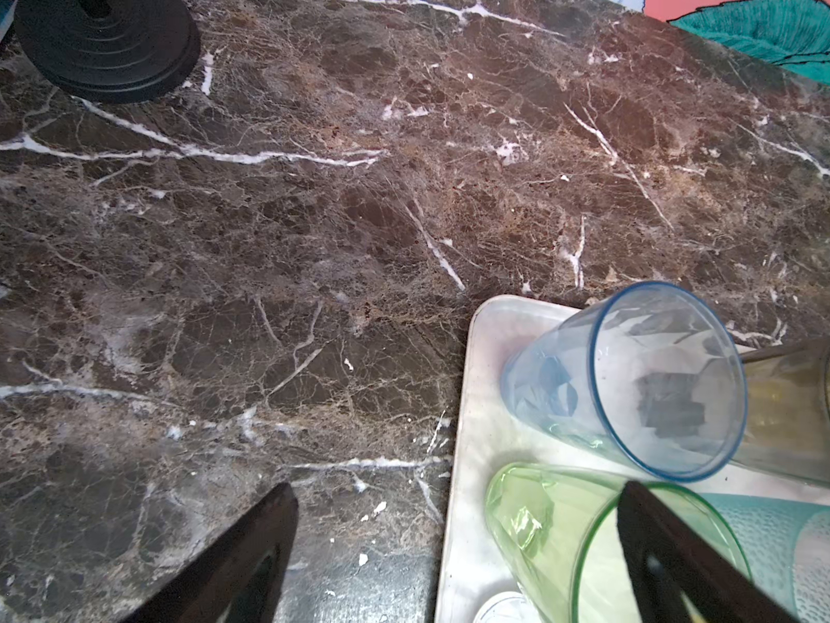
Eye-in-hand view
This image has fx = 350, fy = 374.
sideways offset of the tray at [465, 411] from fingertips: right 0.008 m
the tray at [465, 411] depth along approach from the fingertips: 0.142 m
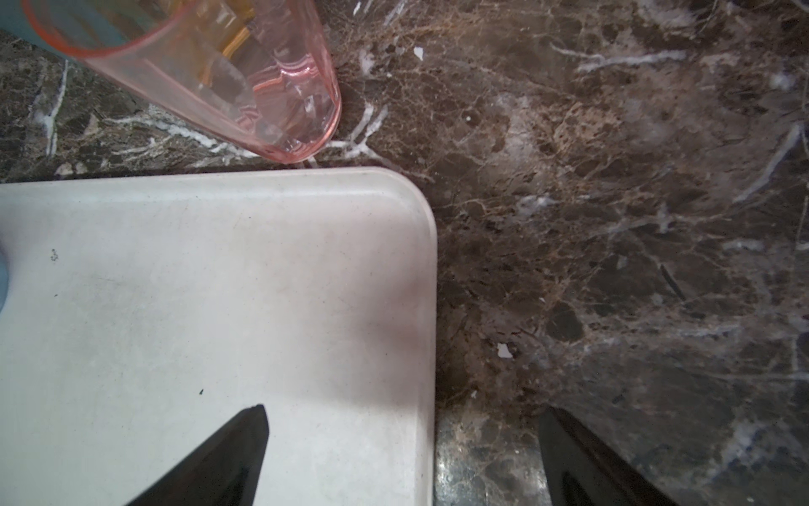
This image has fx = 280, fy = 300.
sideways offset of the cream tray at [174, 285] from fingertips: left 0.136 m
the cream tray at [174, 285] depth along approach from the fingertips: 0.081 m
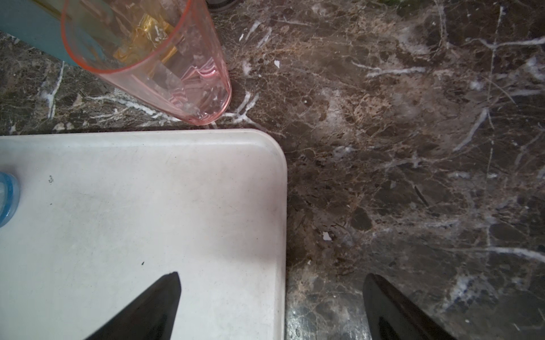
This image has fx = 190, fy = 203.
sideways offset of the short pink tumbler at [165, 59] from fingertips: left 0.058 m
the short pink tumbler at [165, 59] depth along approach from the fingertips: 0.055 m
